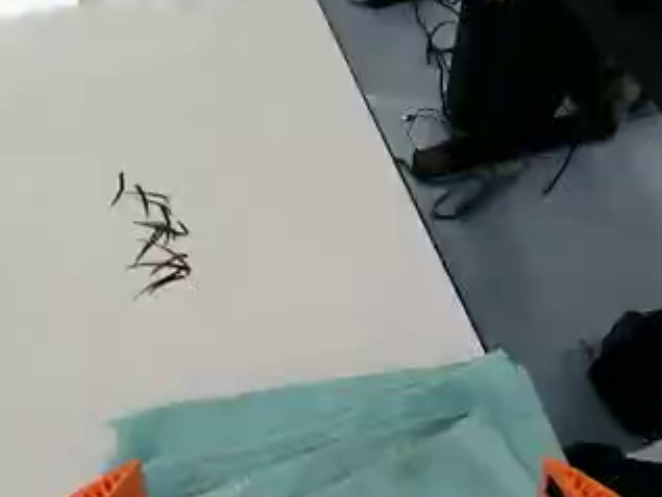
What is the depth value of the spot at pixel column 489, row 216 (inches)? 53.9
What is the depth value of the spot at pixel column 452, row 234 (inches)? 52.5
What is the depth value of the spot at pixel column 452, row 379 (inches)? 9.7
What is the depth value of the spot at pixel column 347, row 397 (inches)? 9.8
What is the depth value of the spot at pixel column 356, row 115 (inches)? 15.9
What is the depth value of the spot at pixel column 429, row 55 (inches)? 69.5
